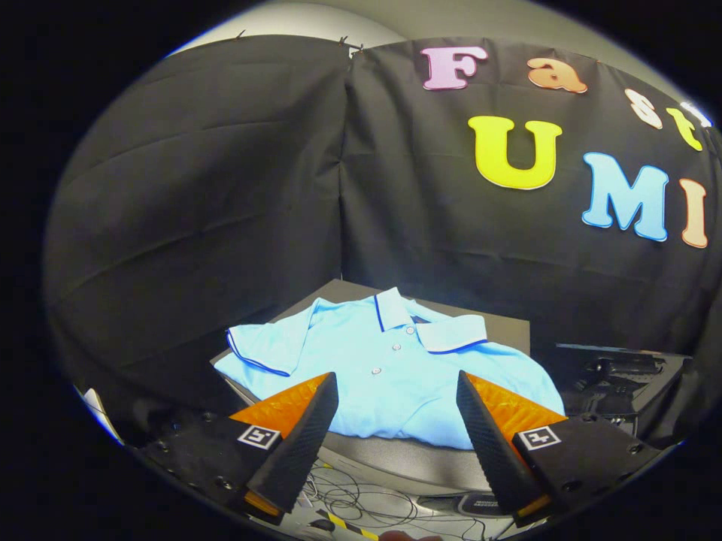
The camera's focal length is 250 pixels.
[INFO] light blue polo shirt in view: 1
